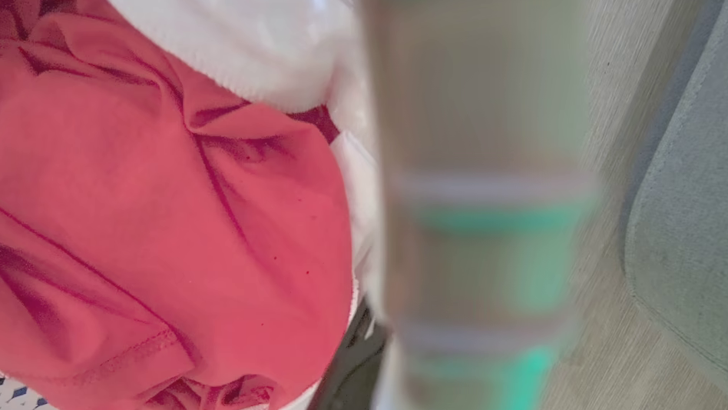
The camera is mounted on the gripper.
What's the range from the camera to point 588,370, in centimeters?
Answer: 41.5 centimeters.
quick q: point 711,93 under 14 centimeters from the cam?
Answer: No.
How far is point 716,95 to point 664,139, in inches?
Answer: 1.5 inches.
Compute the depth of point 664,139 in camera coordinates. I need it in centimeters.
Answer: 24.7 centimeters.
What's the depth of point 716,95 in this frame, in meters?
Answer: 0.218 meters.
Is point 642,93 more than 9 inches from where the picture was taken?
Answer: Yes.
